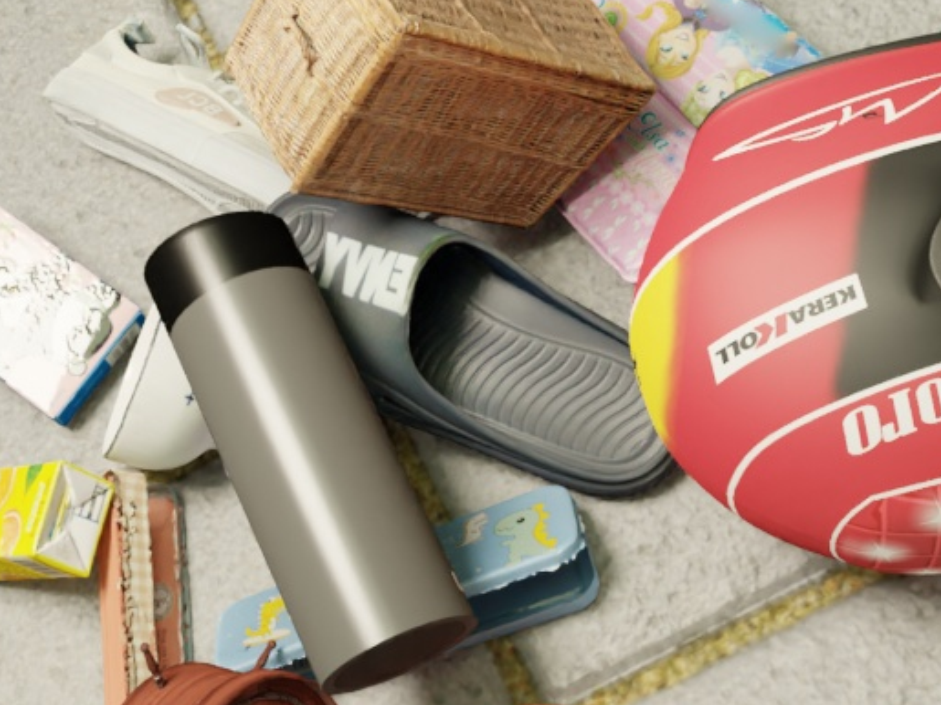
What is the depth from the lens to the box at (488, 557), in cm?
88.0
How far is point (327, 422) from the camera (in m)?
0.805
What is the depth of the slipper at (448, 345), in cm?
88.9
